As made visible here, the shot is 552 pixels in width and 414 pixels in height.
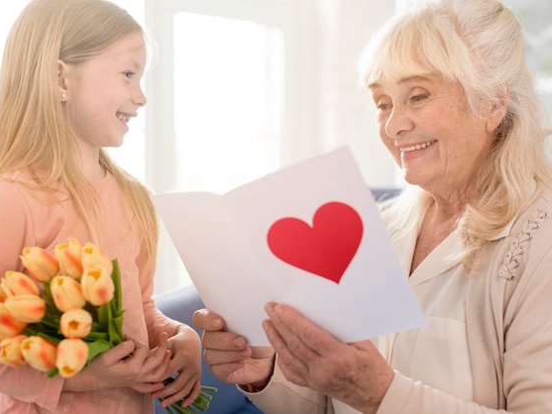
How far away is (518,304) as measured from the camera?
4.11 feet

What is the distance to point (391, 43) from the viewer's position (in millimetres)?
1438

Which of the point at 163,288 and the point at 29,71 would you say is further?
the point at 163,288

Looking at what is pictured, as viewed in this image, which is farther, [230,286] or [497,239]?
[497,239]

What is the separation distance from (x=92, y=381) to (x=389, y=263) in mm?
487

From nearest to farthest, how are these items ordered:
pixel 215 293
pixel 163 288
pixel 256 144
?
pixel 215 293
pixel 163 288
pixel 256 144

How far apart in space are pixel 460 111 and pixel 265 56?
2.72m

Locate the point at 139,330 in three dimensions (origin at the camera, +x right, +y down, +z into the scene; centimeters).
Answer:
(-25, 23, 128)

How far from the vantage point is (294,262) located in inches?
39.5

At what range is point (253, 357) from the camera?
1407mm

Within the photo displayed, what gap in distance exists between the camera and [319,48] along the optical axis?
13.8ft

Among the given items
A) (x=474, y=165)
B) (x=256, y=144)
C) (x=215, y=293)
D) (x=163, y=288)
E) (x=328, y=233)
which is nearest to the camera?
(x=328, y=233)

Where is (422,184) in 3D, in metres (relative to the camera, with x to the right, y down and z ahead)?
(0.31, -0.05, 1.48)

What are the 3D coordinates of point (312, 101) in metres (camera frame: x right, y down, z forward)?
(0.22, -0.64, 4.25)

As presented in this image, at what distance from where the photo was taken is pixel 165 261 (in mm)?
1946

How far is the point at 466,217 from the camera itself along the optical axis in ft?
4.68

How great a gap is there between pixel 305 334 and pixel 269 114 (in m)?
3.13

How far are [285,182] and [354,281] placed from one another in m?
0.17

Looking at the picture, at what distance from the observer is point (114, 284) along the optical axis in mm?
991

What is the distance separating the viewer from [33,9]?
1.24 m

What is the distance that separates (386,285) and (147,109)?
2427 mm

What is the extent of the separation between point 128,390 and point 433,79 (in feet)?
2.75

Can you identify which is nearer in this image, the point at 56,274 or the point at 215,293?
the point at 56,274
